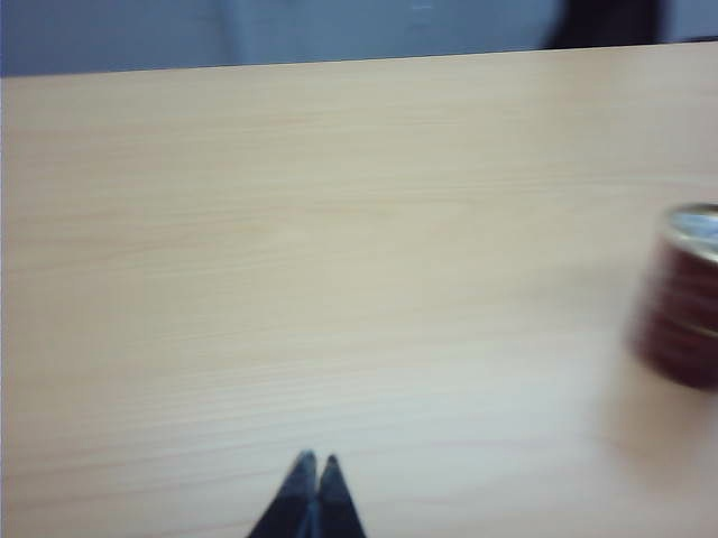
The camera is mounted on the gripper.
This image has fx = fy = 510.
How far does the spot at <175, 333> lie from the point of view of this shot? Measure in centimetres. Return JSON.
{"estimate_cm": 29.4}
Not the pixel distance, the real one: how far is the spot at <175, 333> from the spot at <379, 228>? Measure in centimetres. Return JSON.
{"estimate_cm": 16.1}
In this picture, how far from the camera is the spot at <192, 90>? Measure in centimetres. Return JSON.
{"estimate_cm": 60.7}
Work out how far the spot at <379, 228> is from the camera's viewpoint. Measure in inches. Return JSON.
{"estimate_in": 14.9}
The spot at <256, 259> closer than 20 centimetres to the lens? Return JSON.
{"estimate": false}
